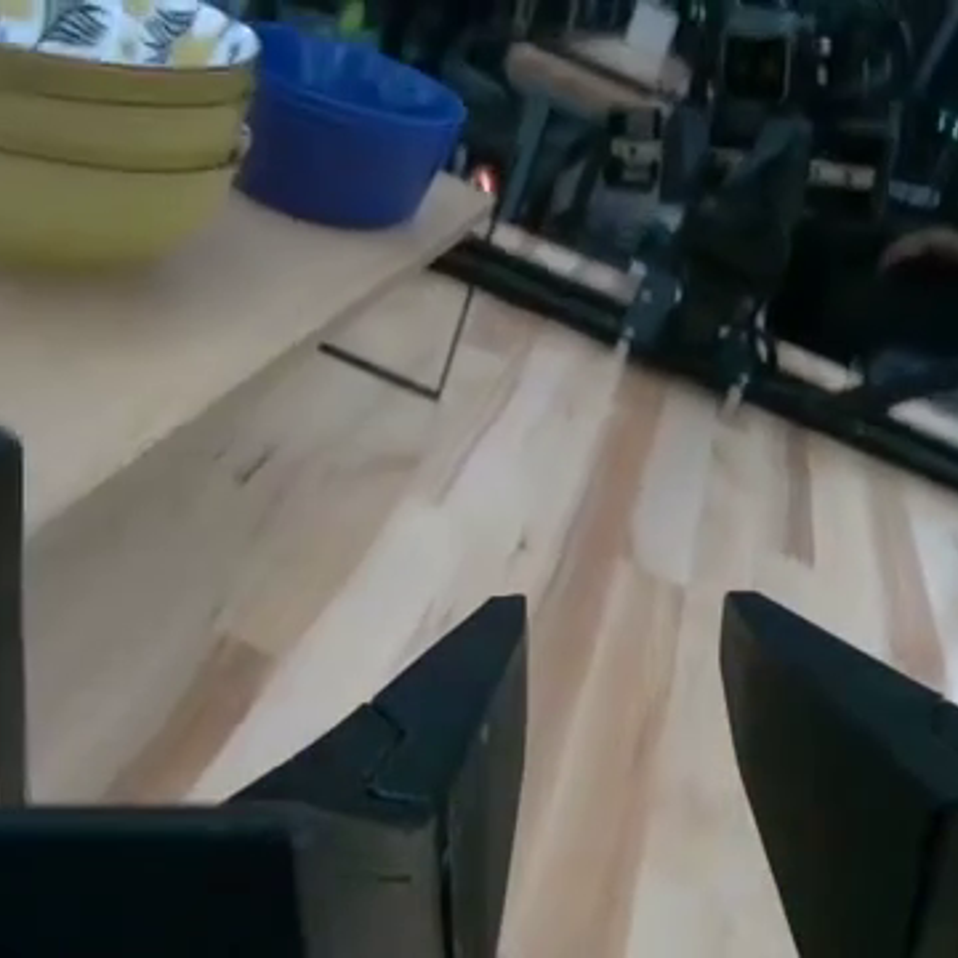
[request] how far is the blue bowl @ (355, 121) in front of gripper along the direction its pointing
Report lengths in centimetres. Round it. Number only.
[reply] 31
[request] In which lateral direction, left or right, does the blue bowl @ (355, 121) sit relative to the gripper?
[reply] left
